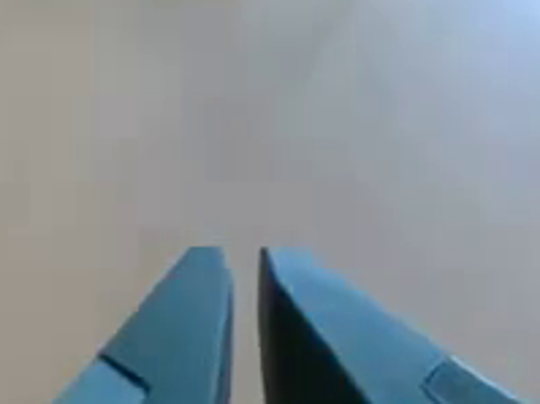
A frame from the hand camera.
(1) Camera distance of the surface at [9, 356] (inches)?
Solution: I'd estimate 13.5in.
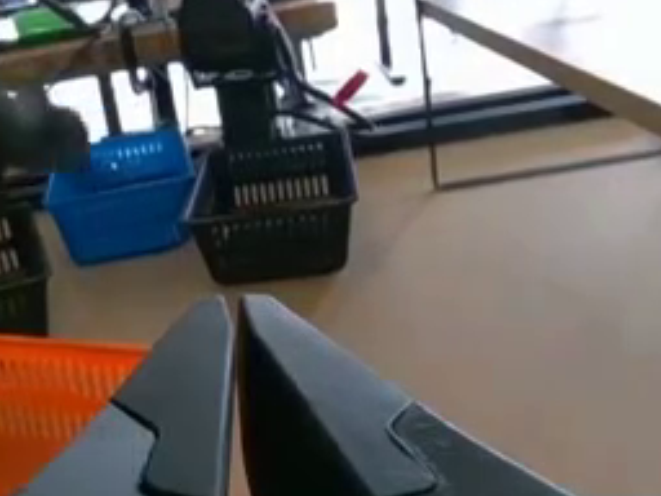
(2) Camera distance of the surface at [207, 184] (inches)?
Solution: I'd estimate 25.8in.
